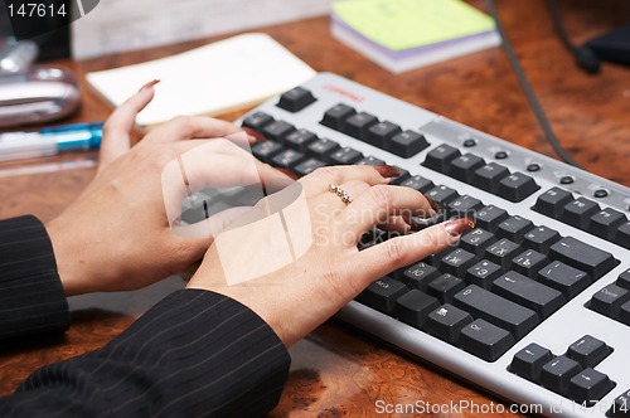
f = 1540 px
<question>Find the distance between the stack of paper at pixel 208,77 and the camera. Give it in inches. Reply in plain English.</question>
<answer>In camera coordinates, the stack of paper at pixel 208,77 has a depth of 41.2 in.</answer>
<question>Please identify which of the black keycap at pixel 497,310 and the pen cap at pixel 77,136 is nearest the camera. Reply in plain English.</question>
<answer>Comparing the black keycap at pixel 497,310 with the pen cap at pixel 77,136, the nearer to the camera is the black keycap.</answer>
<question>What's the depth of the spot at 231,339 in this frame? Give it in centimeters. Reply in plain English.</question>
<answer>The spot at 231,339 appears at a camera distance of 74.3 cm.</answer>
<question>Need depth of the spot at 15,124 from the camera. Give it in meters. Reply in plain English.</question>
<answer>The spot at 15,124 is at a depth of 1.013 m.</answer>
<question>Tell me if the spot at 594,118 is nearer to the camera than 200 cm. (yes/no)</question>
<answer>yes</answer>
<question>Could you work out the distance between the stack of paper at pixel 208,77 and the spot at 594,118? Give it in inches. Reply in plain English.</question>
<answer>The stack of paper at pixel 208,77 and the spot at 594,118 sit about 10.3 in from each other.</answer>
